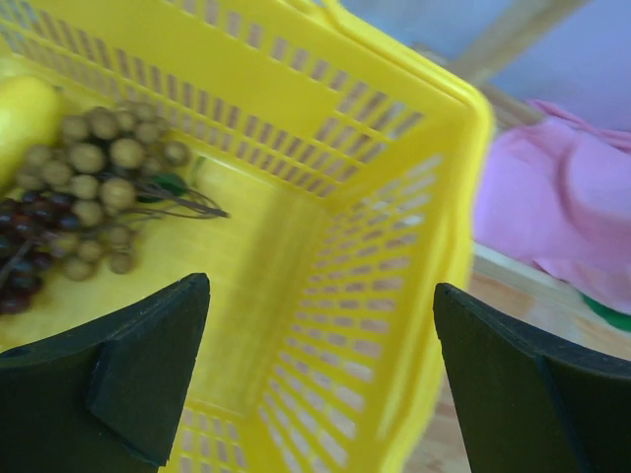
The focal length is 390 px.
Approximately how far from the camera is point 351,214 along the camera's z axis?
1.285ft

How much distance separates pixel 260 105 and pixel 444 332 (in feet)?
0.85

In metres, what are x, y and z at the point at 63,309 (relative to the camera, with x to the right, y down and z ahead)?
(-0.246, 0.067, 0.364)

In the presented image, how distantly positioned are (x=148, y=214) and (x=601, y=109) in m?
0.62

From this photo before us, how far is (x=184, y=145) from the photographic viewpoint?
400 millimetres

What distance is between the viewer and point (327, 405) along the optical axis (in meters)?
0.26

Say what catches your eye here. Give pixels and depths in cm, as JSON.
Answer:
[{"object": "yellow basket", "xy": [394, 227], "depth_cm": 28.9}, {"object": "yellow fruit", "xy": [22, 118], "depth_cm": 33.3}]

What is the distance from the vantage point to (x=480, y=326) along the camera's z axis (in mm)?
105

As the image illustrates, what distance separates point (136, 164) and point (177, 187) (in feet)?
0.14

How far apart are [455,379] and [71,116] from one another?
0.37m

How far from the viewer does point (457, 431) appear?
18.27 inches

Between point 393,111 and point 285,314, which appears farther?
point 285,314

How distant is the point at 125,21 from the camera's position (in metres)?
0.29

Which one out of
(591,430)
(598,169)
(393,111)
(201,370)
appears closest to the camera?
(591,430)

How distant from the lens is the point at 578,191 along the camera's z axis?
52.3 centimetres

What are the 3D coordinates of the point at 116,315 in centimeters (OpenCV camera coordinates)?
(-5.4, 2.0, 10.0)

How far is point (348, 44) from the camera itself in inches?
9.44

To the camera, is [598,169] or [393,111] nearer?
[393,111]
